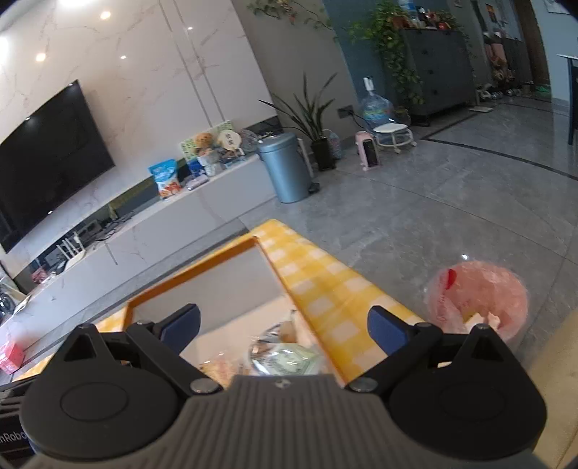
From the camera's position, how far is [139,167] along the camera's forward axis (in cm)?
156.5

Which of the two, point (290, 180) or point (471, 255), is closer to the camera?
point (471, 255)

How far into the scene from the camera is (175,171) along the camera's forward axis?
64.39 inches

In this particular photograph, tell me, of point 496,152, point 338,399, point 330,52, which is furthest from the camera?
point 330,52

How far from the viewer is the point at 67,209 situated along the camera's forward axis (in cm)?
141.8

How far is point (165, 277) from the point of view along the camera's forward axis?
142.8 centimetres

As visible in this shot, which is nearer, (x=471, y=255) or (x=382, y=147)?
(x=471, y=255)

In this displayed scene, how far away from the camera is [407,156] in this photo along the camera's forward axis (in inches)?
63.93

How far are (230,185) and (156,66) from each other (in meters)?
0.981

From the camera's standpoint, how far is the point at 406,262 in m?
0.906

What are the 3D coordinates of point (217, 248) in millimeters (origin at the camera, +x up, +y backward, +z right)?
(-30, -1493, -385)

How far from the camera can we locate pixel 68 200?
1.401m

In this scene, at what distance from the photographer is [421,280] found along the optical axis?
81.4 cm

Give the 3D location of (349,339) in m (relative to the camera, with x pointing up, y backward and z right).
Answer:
(-0.115, -0.304, 0.076)

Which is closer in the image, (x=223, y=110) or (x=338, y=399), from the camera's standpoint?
(x=338, y=399)

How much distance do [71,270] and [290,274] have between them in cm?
166.7

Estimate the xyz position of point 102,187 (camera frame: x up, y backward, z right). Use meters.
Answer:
(0.374, -1.490, -1.233)

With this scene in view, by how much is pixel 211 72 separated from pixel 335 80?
0.970 metres

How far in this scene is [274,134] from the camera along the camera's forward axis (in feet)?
6.007

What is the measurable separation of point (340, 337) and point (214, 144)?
1633mm

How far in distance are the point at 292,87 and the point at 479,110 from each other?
2001 millimetres

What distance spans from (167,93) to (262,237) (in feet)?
4.876

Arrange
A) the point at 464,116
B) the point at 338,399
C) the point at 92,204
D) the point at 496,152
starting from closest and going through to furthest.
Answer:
the point at 338,399
the point at 496,152
the point at 92,204
the point at 464,116
